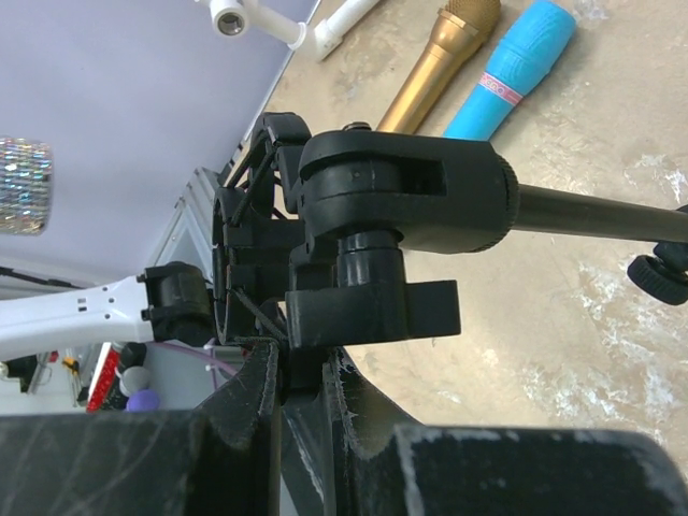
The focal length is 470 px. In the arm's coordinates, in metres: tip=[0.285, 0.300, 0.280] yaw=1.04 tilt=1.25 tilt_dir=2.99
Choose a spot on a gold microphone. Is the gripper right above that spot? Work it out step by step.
Gold microphone: pixel (403, 118)
Where the gripper would land: (592, 371)
Offset right in the image ≈ -0.116 m
Offset up in the image ≈ 0.235 m
Image right, in the arm's axes = (cos(yaw), sin(yaw)) = (cos(1.04), sin(1.04)) = (0.506, 0.862)
Image up, in the arm's axes = (-sin(yaw), cos(yaw)) = (-0.862, 0.506)
Move = offset right × image right + offset up × image up = -0.116 × (0.506, 0.862) + 0.235 × (-0.862, 0.506) = (-0.261, 0.019) m
Target = tip + move = (0.285, 0.300) + (-0.261, 0.019) = (0.024, 0.319) m
Length of the move = √((-0.261)² + 0.019²) = 0.262 m
Lined up (within 0.02 m)? 0.262 ≥ 0.02, so no
